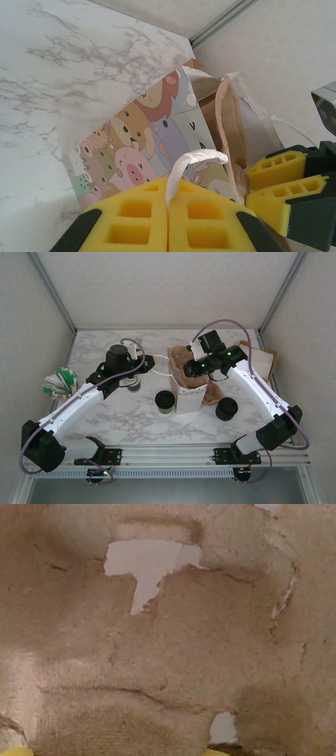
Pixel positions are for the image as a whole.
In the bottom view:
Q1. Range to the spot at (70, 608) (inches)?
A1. 4.0 inches.

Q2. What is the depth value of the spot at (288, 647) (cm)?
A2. 9.5 centimetres.

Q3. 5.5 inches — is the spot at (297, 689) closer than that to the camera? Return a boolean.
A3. True

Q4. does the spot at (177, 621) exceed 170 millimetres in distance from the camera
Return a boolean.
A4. False

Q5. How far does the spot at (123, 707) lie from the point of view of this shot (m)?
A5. 0.090 metres.

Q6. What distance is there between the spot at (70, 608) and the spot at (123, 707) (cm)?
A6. 2.5 centimetres.

